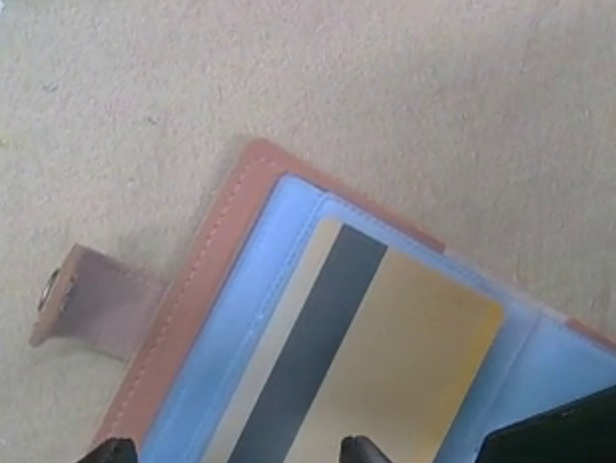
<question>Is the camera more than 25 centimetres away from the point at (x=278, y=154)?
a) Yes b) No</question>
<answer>b)</answer>
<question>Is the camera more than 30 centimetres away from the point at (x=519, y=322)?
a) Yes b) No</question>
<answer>b)</answer>
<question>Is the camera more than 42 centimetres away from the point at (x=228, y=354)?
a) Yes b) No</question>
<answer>b)</answer>
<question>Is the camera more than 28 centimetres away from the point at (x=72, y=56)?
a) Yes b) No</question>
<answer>b)</answer>
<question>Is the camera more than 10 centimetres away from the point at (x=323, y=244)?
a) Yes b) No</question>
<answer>a)</answer>
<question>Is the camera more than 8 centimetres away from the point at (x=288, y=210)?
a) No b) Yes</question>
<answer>b)</answer>
